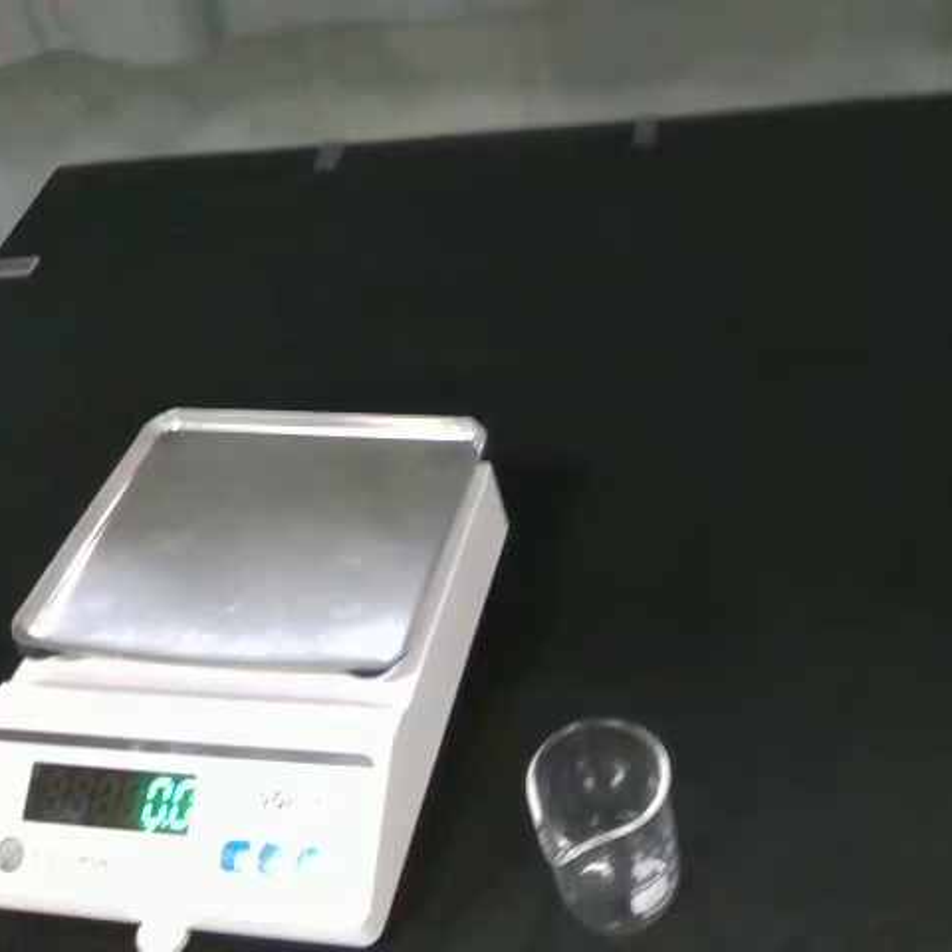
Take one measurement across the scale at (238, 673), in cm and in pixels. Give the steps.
Actual size ~ 19.4 cm
Opposite edges: (24, 601), (445, 731)
Apparent size = sqrt((445 - 24)**2 + (731 - 601)**2) = 441 px
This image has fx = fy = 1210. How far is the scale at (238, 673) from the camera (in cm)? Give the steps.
Distance from the camera = focal length * actual size / apparent size = 1210 * 19.4 / 441 = 53.2 cm
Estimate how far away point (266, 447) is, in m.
0.613
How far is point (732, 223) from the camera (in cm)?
85.2
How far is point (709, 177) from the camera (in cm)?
90.0
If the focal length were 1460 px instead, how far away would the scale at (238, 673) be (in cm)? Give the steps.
Distance from the camera = focal length * actual size / apparent size = 1460 * 19.4 / 441 = 64.2 cm
